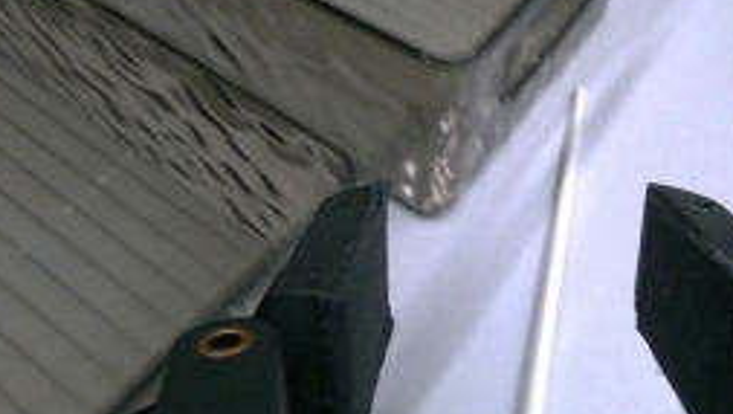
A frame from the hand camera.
Could you estimate how far the point at [505, 76] is from the camera? About 197 mm
Find the real distance, not the image one, between the point at [210, 114] and the point at [667, 328]. About 133 mm
Is the point at [210, 114] nearer than 84 mm to the camera or not? Write 1 for yes and 0 for no. 0
